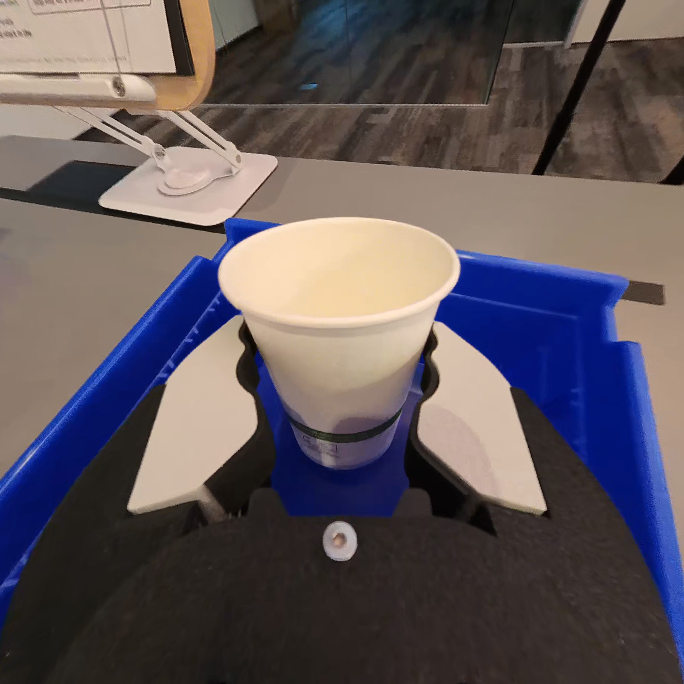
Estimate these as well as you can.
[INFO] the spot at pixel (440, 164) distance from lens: 168.2 centimeters.
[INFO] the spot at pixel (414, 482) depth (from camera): 7.6 centimeters.
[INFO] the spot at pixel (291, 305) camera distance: 14.0 centimeters.
